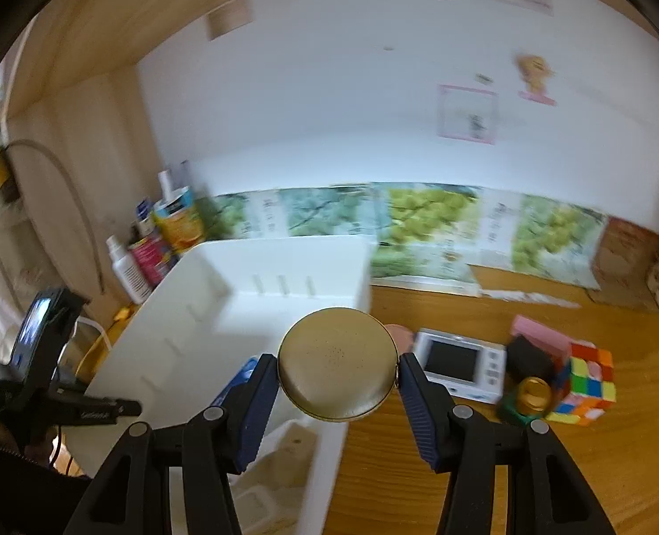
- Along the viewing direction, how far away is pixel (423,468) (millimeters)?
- 165 millimeters
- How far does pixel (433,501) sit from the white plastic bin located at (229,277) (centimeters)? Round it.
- 36 centimeters
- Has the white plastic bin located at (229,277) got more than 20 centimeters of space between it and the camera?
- yes
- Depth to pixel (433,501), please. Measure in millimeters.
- 139 millimeters
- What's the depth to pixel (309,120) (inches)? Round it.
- 13 inches
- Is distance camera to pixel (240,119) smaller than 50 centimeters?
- yes
